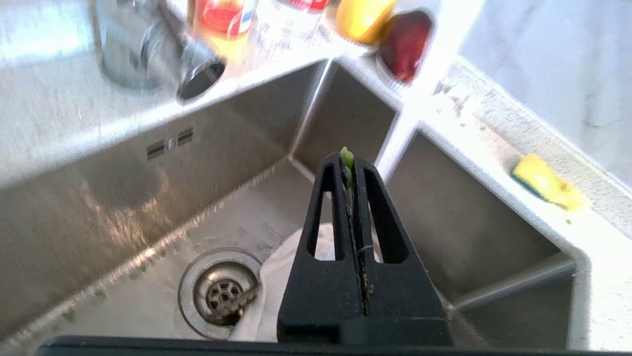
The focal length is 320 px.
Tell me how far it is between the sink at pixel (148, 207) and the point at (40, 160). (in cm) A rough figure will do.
roughly 15 centimeters
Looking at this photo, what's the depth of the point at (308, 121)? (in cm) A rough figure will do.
roughly 55 centimeters
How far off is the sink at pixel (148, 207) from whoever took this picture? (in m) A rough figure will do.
roughly 0.37 meters
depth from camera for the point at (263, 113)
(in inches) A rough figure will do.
roughly 17 inches
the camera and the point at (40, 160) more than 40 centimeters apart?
no
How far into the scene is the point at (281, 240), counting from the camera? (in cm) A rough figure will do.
roughly 52 centimeters
